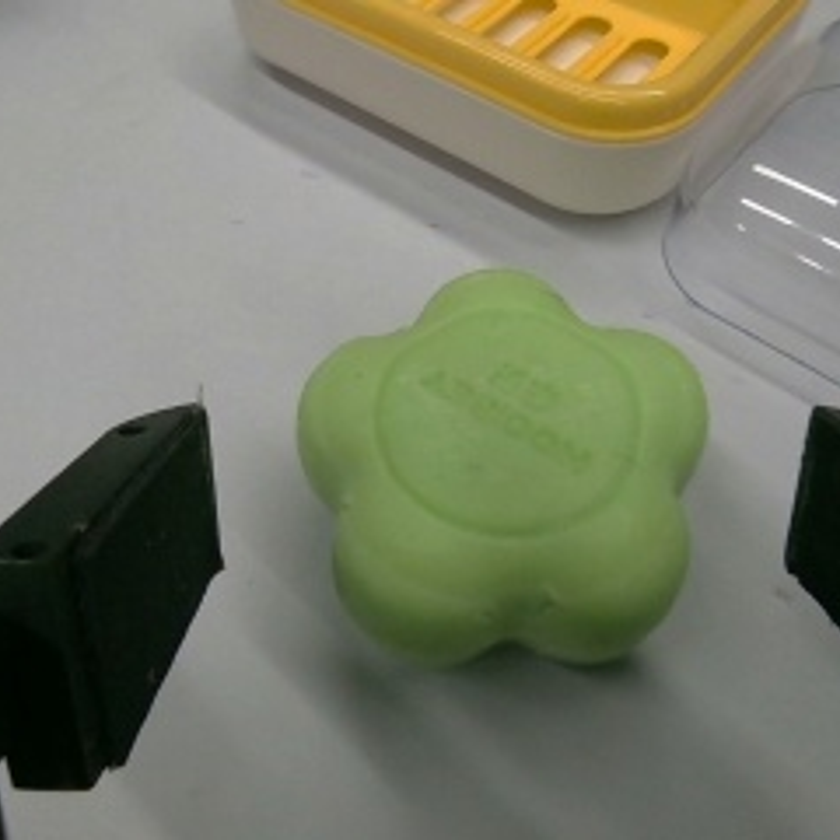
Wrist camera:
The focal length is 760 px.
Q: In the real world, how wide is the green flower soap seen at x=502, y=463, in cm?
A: 5.8 cm
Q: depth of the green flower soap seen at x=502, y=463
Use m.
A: Somewhere near 0.105 m.
